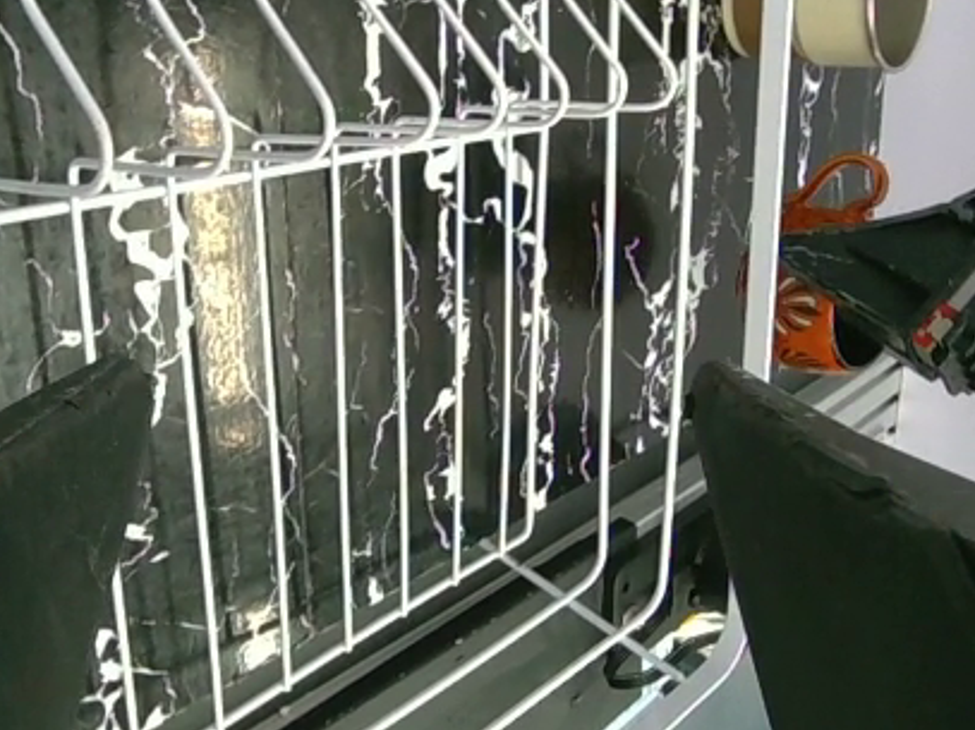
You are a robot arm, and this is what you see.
**What is the fingertip distance to the squat orange-red mug? I need it in centimetres.**
34.4

